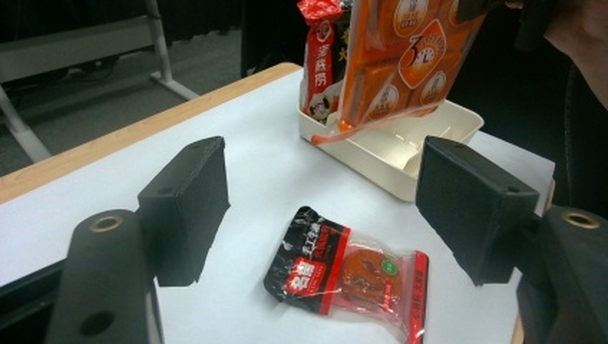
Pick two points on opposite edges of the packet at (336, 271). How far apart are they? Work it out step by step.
Real span ≈ 15.3 cm
Edges: (279, 248), (424, 306)
Span in pixels = √((424 - 279)² + (306 - 248)²) = 156 px
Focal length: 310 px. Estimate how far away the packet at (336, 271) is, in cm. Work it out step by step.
Depth = focal length · real span / span in pixels = 310 · 15.3 / 156 = 30.4 cm
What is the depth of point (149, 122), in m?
0.516
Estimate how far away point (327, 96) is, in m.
0.451
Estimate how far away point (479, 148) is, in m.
0.528
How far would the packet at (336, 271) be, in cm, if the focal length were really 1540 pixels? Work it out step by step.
Depth = focal length · real span / span in pixels = 1540 · 15.3 / 156 = 151.0 cm
